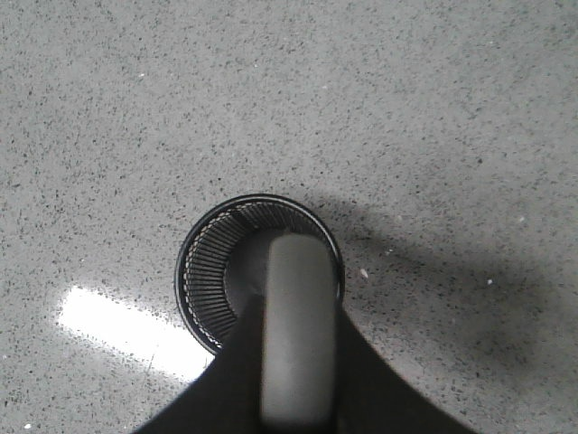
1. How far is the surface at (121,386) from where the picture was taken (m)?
0.31 m
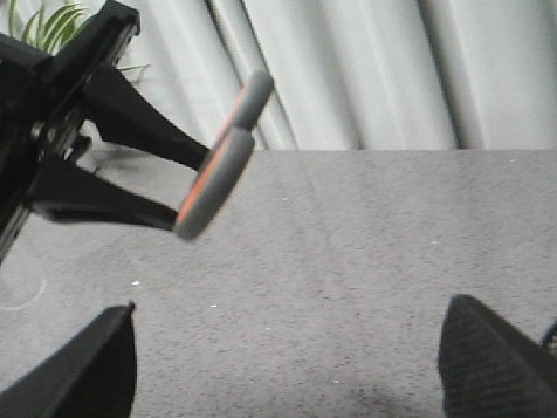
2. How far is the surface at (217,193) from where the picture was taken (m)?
0.25 m
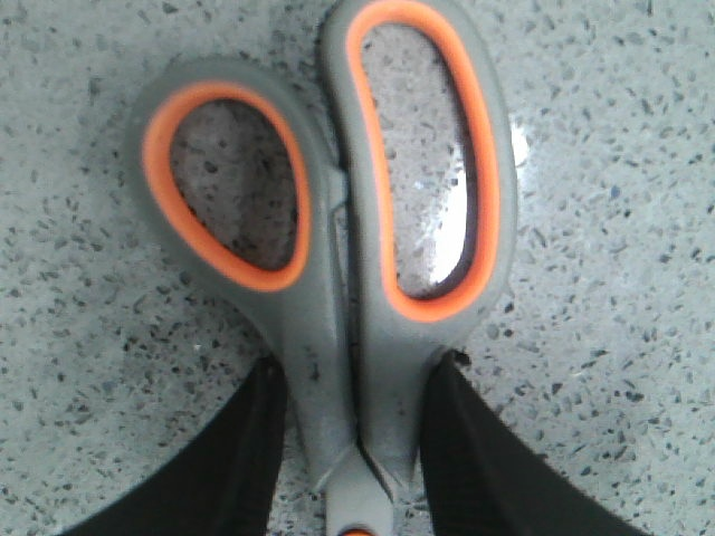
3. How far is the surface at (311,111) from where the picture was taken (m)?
0.11 m
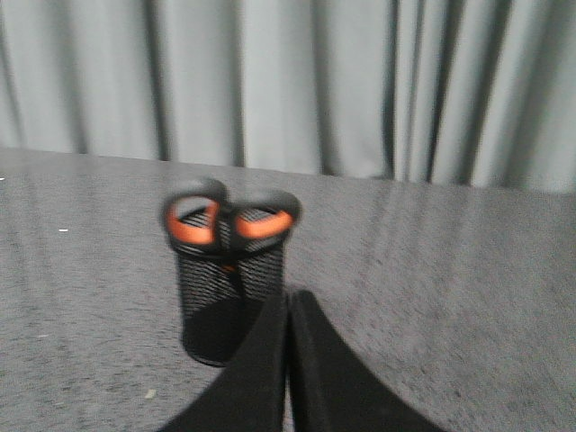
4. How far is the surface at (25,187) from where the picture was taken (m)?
0.64 m
